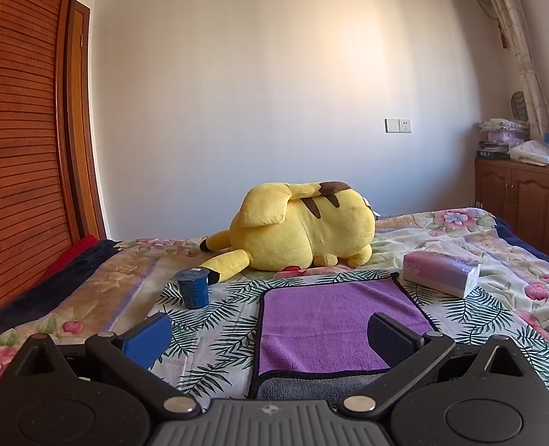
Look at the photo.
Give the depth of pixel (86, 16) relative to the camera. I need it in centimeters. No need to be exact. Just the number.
137
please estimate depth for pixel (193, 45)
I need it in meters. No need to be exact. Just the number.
1.52
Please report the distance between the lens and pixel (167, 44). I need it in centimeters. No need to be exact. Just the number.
152
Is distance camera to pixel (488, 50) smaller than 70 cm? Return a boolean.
false
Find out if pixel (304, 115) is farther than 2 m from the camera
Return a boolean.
false
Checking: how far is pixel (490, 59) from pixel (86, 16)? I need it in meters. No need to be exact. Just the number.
2.71
